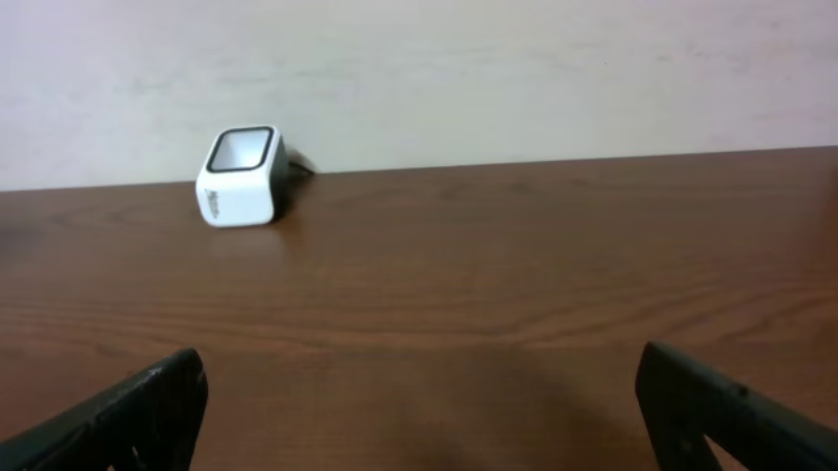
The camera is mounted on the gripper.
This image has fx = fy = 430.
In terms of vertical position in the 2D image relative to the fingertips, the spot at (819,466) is further down.
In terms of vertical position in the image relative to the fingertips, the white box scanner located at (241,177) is further up.
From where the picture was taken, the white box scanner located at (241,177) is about 0.46 m away.
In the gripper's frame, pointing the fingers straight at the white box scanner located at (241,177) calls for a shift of 0.19 m to the left and 0.06 m down.
